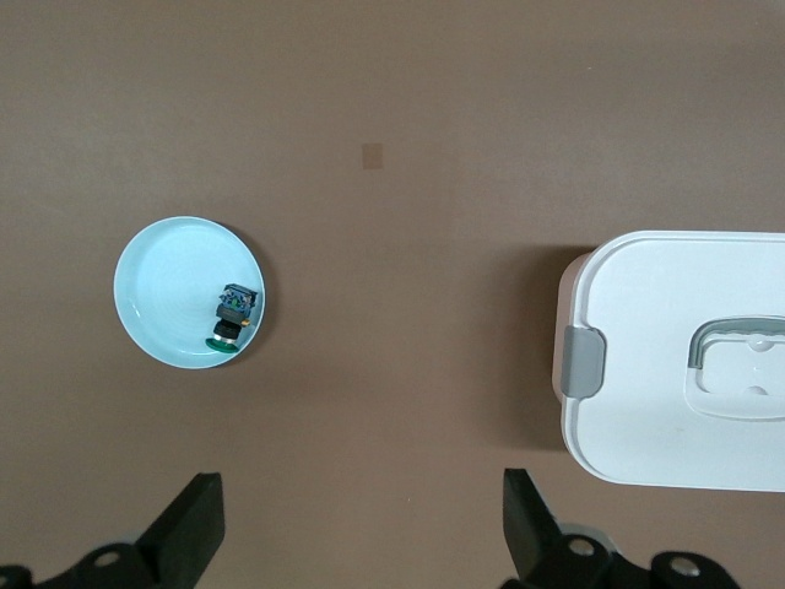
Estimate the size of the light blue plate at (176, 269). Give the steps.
Physical span ≈ 18.4 cm
Opposite edges: (189, 217), (189, 368)
Span in the image = 368 − 217 = 151 px
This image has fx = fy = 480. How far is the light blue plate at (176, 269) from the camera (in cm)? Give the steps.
Depth = focal length × physical span ÷ span in the image = 480 × 18.4 ÷ 151 = 58.5 cm
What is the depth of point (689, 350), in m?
0.424
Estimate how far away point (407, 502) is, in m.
0.617
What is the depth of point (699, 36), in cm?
52.9
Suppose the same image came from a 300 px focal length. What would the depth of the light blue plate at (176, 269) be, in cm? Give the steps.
Depth = focal length × physical span ÷ span in the image = 300 × 18.4 ÷ 151 = 36.6 cm
